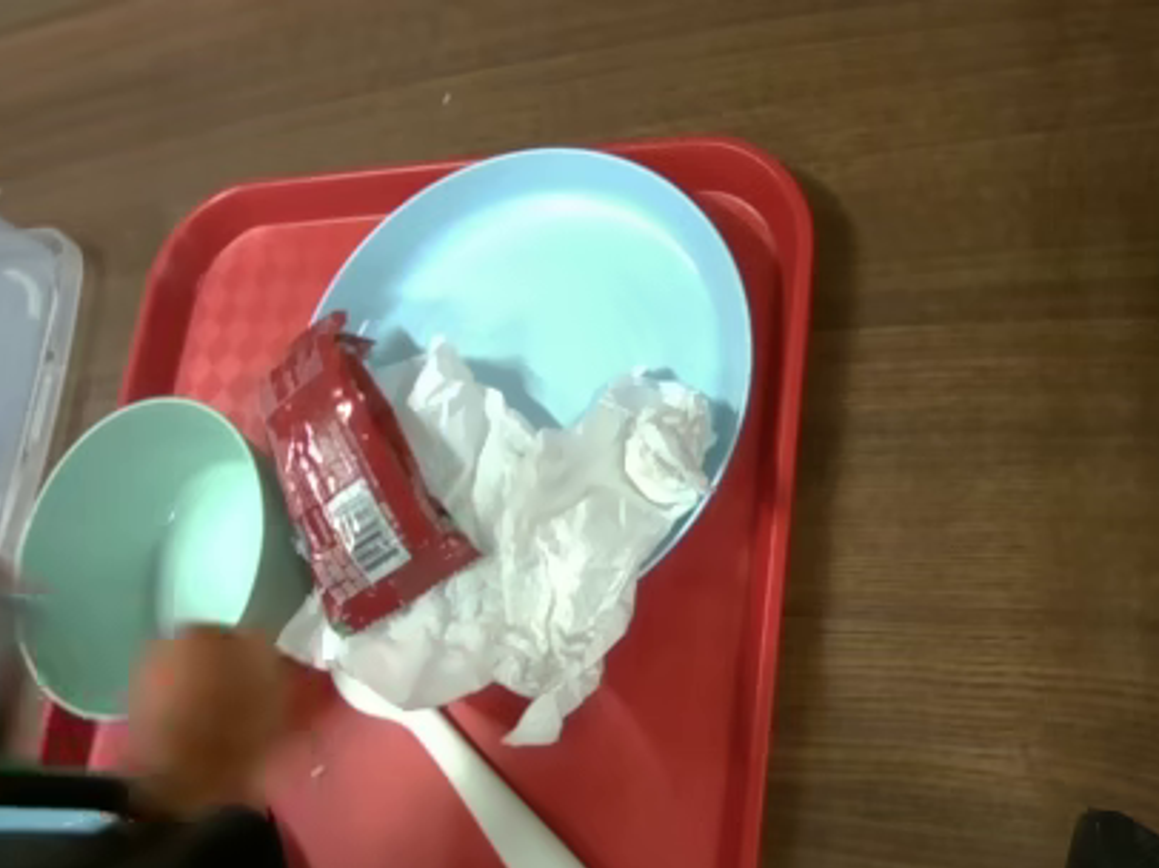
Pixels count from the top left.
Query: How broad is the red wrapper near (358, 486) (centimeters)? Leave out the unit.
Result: 4.8
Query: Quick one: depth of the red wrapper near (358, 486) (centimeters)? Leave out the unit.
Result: 31.3
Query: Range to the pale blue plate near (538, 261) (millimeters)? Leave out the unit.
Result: 359
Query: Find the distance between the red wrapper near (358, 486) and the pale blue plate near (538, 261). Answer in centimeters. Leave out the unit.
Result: 11.4
